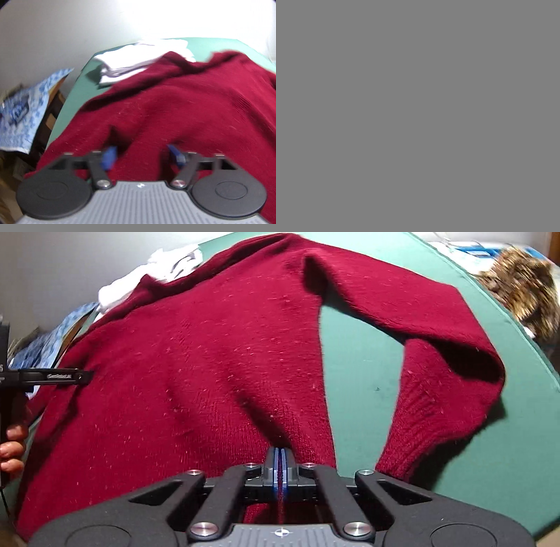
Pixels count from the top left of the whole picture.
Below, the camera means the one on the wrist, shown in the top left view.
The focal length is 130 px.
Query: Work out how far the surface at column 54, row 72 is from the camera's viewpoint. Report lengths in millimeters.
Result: The camera's distance to the surface at column 54, row 72 comes out to 571 millimetres.
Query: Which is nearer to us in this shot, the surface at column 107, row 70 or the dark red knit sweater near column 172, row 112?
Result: Of the surface at column 107, row 70 and the dark red knit sweater near column 172, row 112, the camera is closer to the dark red knit sweater near column 172, row 112.
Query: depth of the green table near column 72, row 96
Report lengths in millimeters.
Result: The camera sees the green table near column 72, row 96 at a depth of 304 millimetres.
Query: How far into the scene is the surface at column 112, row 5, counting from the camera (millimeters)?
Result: The camera's distance to the surface at column 112, row 5 comes out to 387 millimetres.
